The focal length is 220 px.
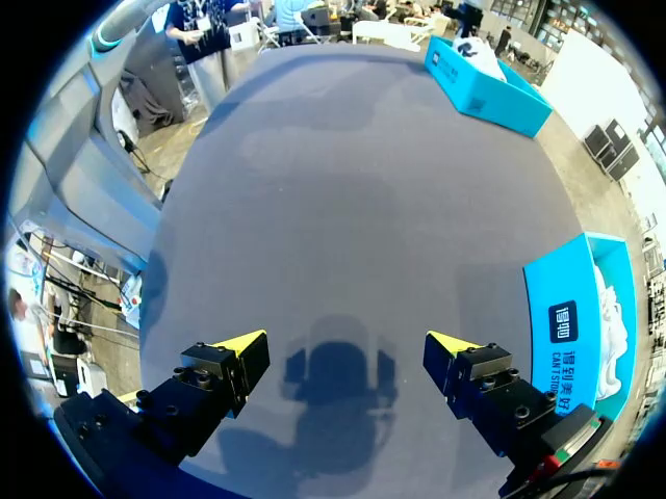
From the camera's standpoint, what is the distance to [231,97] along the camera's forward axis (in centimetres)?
43.0

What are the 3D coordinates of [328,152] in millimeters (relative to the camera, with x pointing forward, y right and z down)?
(343, -33, -176)

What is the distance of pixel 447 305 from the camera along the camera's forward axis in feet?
0.855

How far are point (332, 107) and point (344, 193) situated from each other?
245mm

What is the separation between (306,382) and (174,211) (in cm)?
35.9

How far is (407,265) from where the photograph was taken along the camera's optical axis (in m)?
0.278

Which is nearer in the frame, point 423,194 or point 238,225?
point 238,225

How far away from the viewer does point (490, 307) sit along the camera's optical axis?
10.19 inches

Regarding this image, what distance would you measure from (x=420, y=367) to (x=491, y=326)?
0.120 meters

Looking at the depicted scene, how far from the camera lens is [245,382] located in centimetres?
7.8

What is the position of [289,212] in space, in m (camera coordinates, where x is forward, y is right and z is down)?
(0.301, -0.082, -0.061)

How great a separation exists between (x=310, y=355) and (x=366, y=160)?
0.992 ft

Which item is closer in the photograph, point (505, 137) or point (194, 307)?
point (194, 307)

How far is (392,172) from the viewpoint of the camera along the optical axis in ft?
1.086

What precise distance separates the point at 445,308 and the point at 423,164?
24.0 cm

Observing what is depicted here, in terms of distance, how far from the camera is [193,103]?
161.5 cm

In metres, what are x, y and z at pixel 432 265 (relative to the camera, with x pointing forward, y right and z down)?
(0.279, 0.114, 0.014)

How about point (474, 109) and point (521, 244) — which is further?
point (474, 109)

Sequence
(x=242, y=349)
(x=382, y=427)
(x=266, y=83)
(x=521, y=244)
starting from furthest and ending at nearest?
1. (x=266, y=83)
2. (x=521, y=244)
3. (x=382, y=427)
4. (x=242, y=349)

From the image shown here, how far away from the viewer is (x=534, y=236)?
0.990ft

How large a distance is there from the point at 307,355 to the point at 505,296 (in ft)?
0.956

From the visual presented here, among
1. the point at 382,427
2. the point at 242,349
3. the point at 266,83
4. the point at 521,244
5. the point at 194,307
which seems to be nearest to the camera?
the point at 242,349

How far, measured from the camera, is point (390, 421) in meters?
0.208
